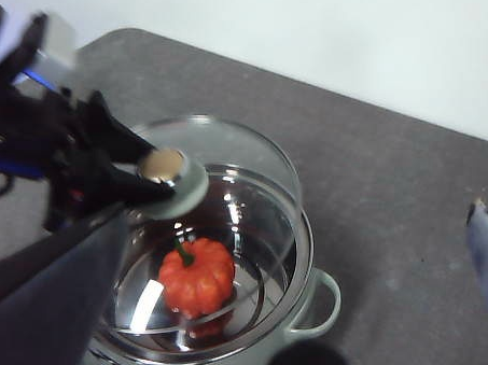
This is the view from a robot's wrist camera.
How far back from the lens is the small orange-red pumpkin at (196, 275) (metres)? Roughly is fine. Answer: about 0.50 m
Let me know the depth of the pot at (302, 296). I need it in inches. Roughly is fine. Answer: about 18 in
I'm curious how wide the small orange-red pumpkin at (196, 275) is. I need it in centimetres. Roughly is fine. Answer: about 8 cm
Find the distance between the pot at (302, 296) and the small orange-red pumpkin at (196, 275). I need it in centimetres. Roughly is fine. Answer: about 11 cm
